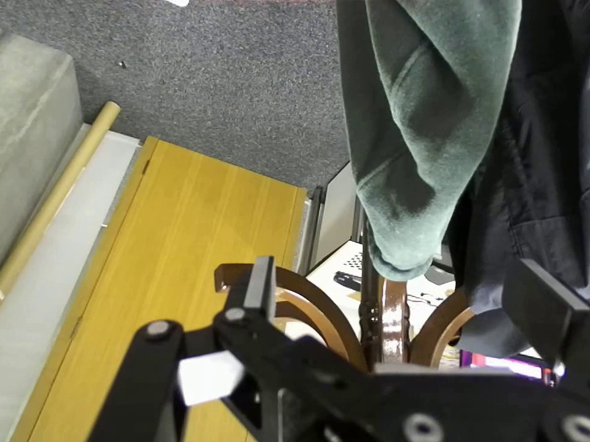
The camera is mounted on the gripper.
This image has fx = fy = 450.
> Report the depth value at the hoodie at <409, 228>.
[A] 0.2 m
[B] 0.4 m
[A] 0.2 m
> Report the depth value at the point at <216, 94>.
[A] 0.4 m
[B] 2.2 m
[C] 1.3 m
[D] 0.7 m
[B] 2.2 m
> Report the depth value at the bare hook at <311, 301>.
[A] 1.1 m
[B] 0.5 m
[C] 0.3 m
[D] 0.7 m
[C] 0.3 m
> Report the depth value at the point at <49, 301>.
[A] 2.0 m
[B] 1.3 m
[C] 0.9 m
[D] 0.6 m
[A] 2.0 m
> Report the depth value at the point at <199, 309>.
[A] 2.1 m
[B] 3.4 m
[A] 2.1 m
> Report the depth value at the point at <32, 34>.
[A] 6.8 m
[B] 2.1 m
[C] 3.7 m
[B] 2.1 m
